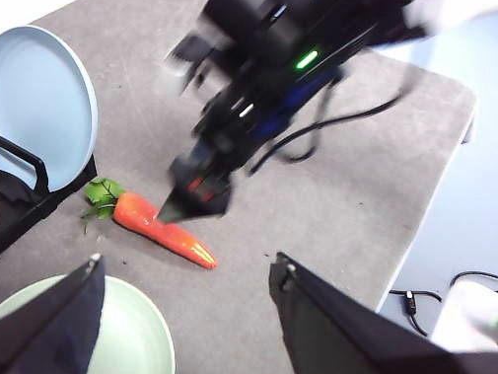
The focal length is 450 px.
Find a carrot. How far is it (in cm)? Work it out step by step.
Position in the image: (130, 209)
Edge pixels: (87, 194), (201, 241)
Size in the image = √((201 - 87)² + (241 - 194)²) = 123 px
Physical size ≈ 15.1 cm
Depth = focal length · physical size / size in the image = 450 · 15.1 / 123 = 55.2 cm
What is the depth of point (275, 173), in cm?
63.0
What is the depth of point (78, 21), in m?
0.922
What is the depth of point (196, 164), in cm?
40.3
